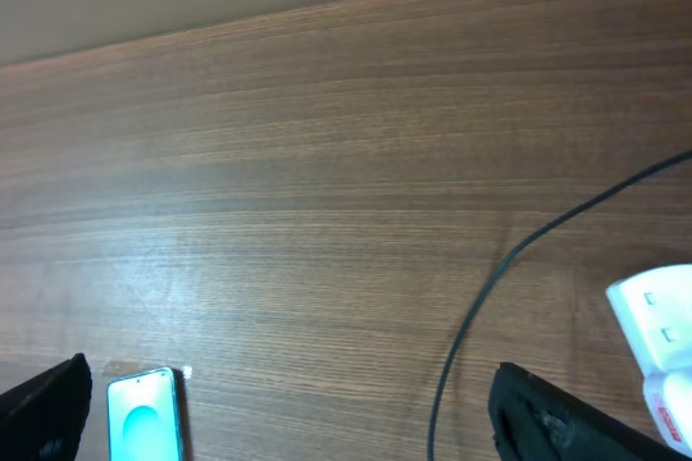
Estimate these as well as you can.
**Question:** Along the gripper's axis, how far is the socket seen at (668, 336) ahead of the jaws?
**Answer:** 12.8cm

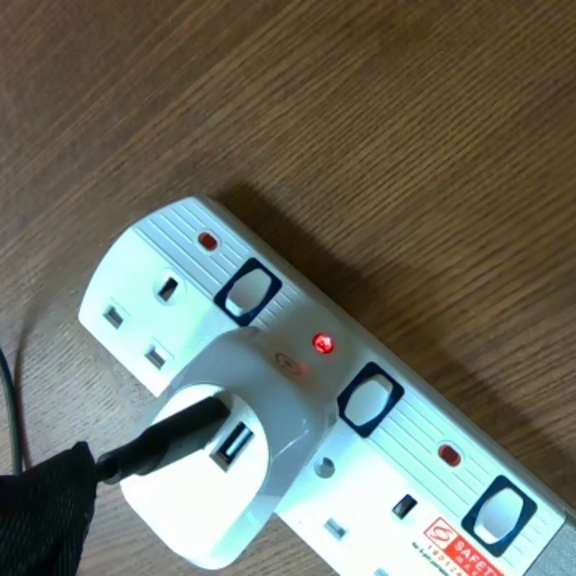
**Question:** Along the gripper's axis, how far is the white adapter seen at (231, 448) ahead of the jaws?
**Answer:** 3.8cm

